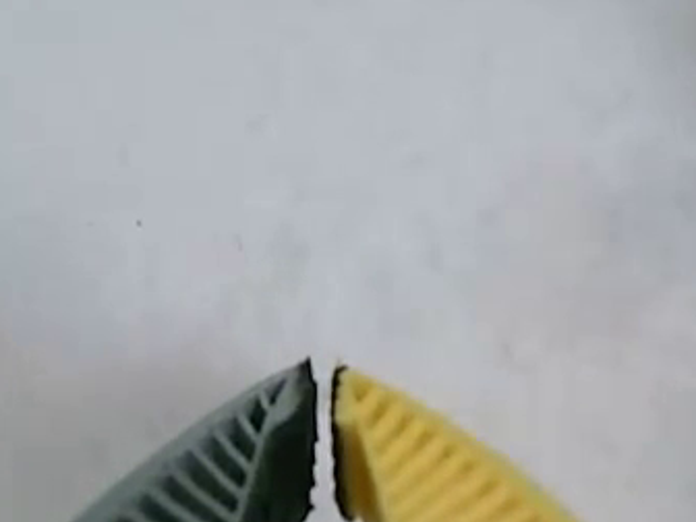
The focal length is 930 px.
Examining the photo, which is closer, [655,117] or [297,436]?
[297,436]

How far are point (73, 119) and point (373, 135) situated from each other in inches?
3.05

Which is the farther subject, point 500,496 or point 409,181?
point 409,181

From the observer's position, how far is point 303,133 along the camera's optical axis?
0.225 meters

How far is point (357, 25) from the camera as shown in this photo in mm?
239

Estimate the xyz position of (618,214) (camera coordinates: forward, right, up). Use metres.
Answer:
(0.203, 0.059, 0.010)

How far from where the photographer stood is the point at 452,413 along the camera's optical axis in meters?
0.188

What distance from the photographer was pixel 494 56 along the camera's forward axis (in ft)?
0.748

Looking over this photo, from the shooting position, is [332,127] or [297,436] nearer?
[297,436]

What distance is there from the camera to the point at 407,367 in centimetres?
19.4

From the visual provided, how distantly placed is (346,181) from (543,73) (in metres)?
0.055

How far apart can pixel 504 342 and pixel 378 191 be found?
0.047 m

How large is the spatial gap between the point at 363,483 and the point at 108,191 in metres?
0.134

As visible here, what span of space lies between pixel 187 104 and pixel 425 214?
0.069 m

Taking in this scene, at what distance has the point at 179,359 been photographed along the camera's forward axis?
202mm

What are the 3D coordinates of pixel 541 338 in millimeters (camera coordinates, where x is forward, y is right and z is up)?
(192, 40, -16)

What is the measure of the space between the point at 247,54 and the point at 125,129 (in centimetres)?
3.6

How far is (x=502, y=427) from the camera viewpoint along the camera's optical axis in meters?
0.185

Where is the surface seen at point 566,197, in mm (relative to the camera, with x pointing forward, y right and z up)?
(206, 49, 14)

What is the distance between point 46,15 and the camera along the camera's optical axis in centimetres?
25.6

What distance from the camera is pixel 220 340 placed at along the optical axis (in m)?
0.203

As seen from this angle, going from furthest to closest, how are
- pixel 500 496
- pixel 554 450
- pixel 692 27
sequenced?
1. pixel 692 27
2. pixel 554 450
3. pixel 500 496

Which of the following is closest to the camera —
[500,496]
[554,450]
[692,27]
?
[500,496]
